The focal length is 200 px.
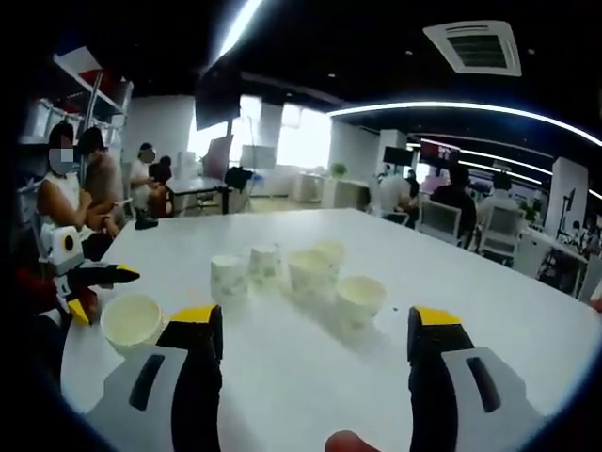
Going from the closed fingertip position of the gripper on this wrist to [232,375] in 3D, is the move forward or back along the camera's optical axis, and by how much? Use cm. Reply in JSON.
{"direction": "forward", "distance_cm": 4.1}

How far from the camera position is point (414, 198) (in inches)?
86.24

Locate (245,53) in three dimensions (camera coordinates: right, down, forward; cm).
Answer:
(-112.2, -276.6, 233.4)

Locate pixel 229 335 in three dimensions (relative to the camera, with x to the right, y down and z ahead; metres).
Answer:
(-0.120, 0.168, 0.232)

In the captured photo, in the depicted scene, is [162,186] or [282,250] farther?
[162,186]

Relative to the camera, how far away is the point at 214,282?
27.4cm

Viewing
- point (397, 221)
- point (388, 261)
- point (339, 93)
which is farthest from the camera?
point (339, 93)

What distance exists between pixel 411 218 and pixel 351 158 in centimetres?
462.9

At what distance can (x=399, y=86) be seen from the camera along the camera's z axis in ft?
9.384

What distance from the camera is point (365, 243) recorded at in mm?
657

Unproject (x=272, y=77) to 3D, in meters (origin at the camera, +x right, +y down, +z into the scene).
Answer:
(-0.865, -2.991, 3.404)

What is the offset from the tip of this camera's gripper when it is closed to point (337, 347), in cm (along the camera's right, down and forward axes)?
(2.3, 12.6, 10.9)

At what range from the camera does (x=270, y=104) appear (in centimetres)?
455.5

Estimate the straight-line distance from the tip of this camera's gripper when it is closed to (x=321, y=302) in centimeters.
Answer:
23.2

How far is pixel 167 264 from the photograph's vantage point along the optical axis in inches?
14.46

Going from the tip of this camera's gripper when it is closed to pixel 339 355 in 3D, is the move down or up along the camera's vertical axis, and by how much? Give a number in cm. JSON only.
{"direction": "down", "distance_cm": 13.0}

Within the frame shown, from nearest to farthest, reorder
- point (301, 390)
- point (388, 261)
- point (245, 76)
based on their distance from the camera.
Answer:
1. point (301, 390)
2. point (388, 261)
3. point (245, 76)

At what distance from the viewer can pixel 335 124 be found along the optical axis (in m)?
5.694

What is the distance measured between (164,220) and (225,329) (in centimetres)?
60.6

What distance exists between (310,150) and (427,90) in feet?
11.902

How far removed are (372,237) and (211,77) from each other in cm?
108.8

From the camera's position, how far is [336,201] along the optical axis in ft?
13.304

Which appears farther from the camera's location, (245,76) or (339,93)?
(339,93)

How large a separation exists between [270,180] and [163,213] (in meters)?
3.205

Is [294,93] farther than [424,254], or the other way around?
[294,93]

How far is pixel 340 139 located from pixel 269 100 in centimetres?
254.3

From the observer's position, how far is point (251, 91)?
406.6cm
